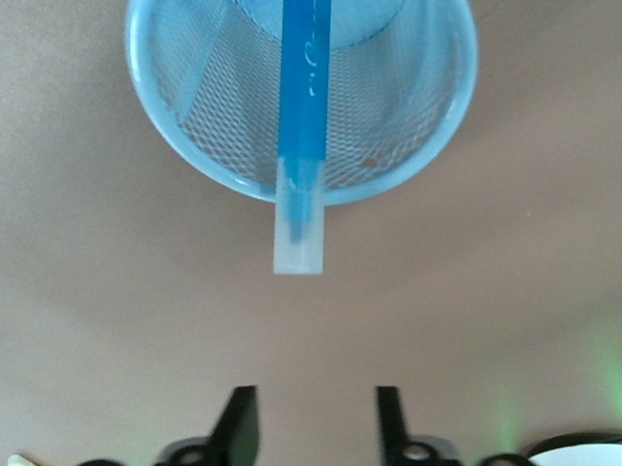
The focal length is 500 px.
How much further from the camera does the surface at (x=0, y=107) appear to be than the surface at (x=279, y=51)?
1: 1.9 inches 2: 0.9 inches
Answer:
1
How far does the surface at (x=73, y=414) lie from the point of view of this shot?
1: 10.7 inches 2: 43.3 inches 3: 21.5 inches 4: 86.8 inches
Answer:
3
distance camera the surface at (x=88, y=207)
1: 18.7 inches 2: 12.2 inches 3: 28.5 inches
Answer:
2
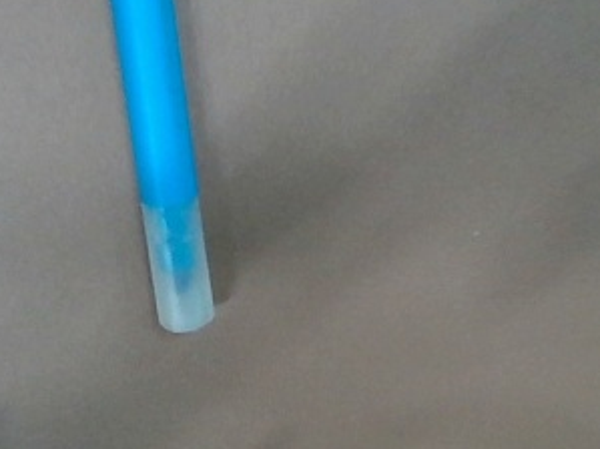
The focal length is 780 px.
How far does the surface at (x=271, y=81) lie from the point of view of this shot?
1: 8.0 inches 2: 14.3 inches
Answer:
1
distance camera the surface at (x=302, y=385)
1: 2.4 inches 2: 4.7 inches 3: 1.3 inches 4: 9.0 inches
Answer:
4
